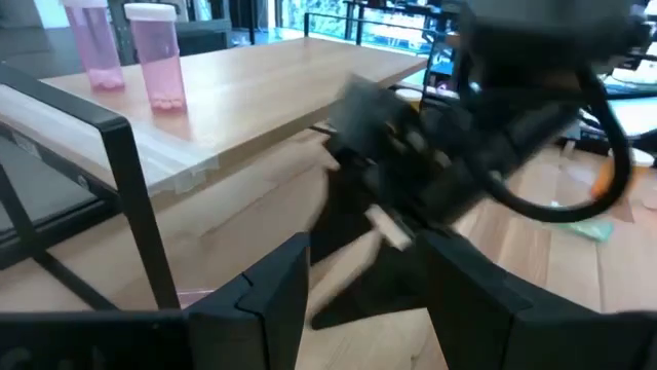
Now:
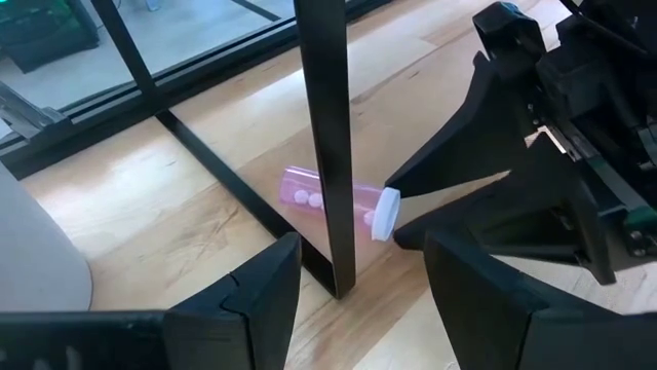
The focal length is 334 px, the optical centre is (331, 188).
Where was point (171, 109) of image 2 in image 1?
[48, 250]
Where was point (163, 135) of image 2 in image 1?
[39, 272]
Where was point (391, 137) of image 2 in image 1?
[234, 256]
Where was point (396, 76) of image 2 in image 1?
[244, 209]
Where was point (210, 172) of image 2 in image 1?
[82, 299]
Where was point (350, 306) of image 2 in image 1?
out of view
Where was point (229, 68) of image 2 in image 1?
[107, 211]
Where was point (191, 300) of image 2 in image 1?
on the gripper
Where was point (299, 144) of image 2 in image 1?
hidden
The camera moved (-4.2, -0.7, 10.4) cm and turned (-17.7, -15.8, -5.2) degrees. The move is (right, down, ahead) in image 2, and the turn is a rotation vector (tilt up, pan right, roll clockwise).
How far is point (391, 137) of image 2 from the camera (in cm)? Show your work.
Match in image 1: (234, 256)
Lens distortion: small
With the camera's turn undone = (234, 256) rotated by (17.7, 15.8, 5.2) degrees = (329, 146)
Shift in x = 329 - 391 = -62 px
Pixels from centre = 329 - 331 = -2 px
Depth = (focal length · move right - pixels from centre · move ahead) / shift = (334 · (-4.2) - (-2) · 10.4) / (-62) = (-1402.8 - (-20.8)) / (-62) = -1382 / (-62) = 22.3 cm
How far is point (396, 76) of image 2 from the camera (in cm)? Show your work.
Match in image 1: (244, 209)
Lens distortion: small
With the camera's turn undone = (244, 209) rotated by (17.7, 15.8, 5.2) degrees = (341, 101)
Shift in x = 341 - 396 = -55 px
Pixels from centre = 341 - 331 = 10 px
Depth = (focal length · move right - pixels from centre · move ahead) / shift = (334 · (-4.2) - 10 · 10.4) / (-55) = (-1402.8 - 104) / (-55) = -1506.8 / (-55) = 27.4 cm
